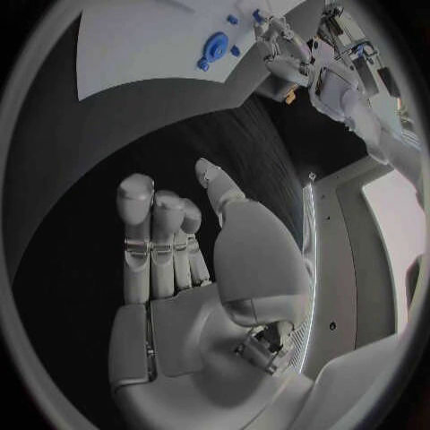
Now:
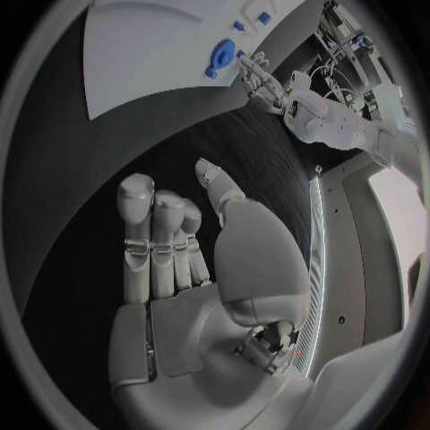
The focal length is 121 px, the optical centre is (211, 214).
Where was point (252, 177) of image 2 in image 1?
[245, 179]
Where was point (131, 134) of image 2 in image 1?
[121, 119]
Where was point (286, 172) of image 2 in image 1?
[279, 176]
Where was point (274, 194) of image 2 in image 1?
[266, 197]
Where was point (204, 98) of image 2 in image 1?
[197, 91]
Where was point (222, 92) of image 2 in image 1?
[215, 88]
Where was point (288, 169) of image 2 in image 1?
[281, 174]
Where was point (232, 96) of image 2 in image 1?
[225, 94]
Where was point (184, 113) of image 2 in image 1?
[176, 104]
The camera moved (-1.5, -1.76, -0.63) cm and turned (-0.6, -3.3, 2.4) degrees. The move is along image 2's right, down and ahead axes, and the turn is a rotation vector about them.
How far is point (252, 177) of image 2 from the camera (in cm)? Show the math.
Match in image 1: (245, 179)
Lens distortion: too large to triangulate
Estimated depth: about 113.1 cm
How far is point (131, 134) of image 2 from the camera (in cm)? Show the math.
Match in image 1: (121, 119)
Lens distortion: too large to triangulate
Estimated depth: about 17.6 cm
